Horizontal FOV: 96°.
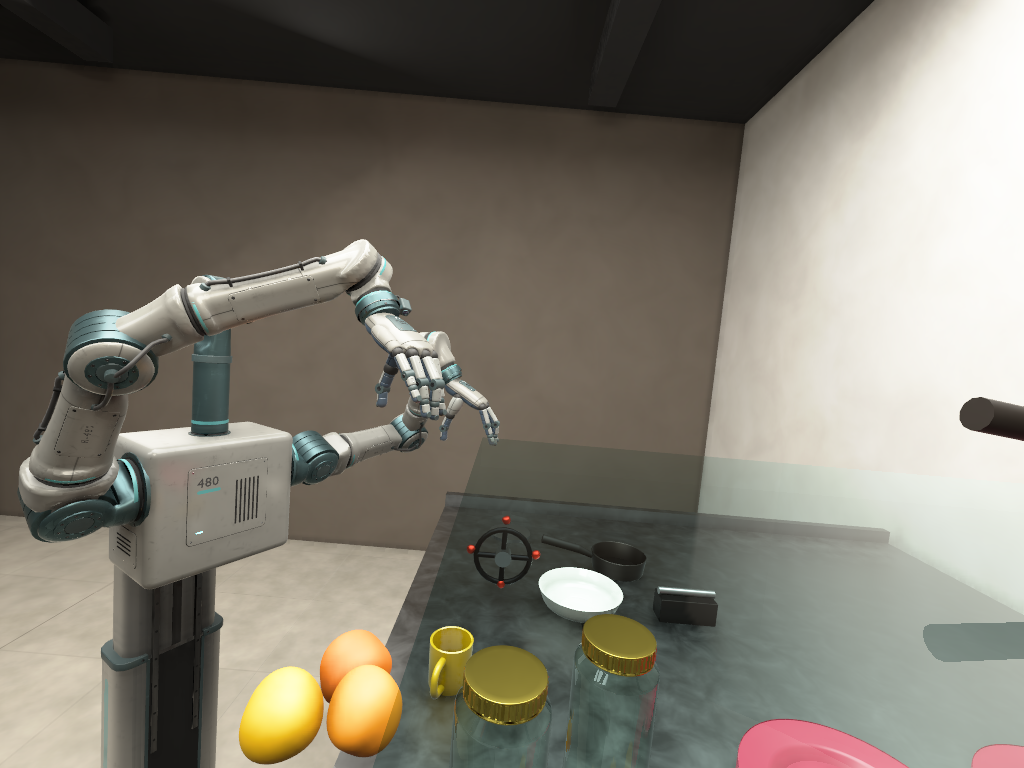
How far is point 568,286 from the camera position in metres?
3.071

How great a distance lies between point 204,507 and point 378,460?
238.6 centimetres

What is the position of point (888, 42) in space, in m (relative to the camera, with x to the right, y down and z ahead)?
(1.470, -1.333, 1.818)

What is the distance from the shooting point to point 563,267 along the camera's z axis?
10.042 feet

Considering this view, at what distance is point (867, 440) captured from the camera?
1.751m

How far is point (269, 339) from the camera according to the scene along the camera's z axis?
310.6 centimetres

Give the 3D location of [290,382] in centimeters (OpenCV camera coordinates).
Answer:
(-148.8, -1.0, 312.9)

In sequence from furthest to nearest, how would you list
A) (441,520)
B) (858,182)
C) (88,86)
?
(88,86) → (858,182) → (441,520)

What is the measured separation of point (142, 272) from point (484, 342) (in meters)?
2.301

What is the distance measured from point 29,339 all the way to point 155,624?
338.8 cm

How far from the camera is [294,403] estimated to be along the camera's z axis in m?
3.141

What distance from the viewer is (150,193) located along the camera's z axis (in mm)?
3030

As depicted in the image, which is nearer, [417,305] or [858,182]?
[858,182]

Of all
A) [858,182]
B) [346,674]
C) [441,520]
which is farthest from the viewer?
[858,182]

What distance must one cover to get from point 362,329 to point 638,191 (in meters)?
2.021

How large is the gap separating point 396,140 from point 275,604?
2.829 metres

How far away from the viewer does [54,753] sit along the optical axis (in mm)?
1534

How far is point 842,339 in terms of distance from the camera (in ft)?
6.335

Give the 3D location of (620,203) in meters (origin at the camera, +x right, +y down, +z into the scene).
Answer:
(0.705, -1.173, 3.026)

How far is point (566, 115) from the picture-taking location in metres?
2.982

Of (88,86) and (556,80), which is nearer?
(556,80)

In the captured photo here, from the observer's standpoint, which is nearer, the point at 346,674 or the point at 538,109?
the point at 346,674

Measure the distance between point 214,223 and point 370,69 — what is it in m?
1.405
